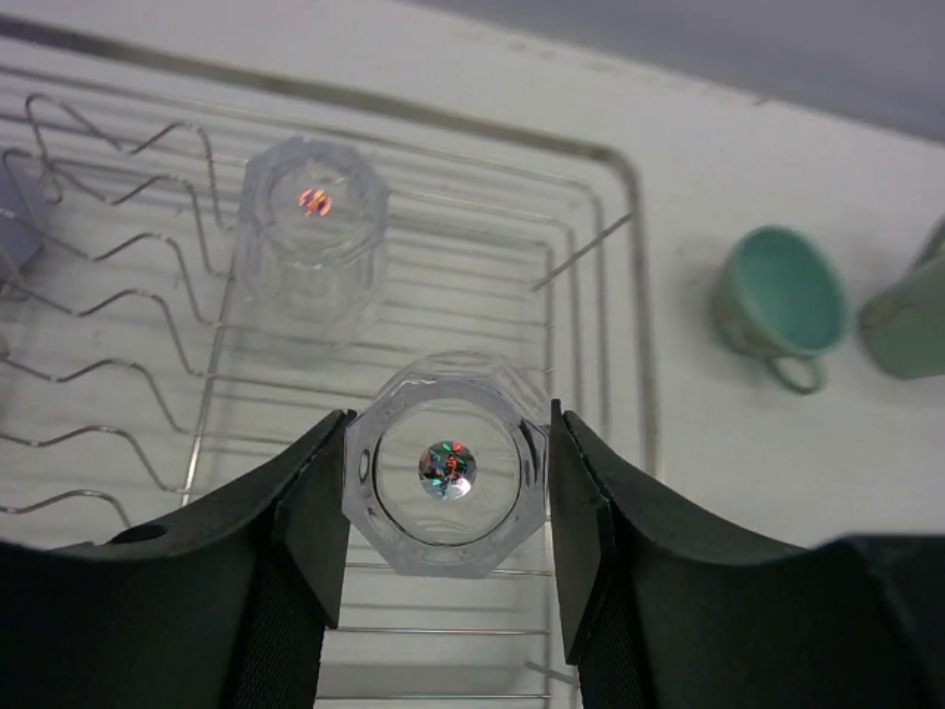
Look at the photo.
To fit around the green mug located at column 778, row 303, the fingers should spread 0.090 metres.
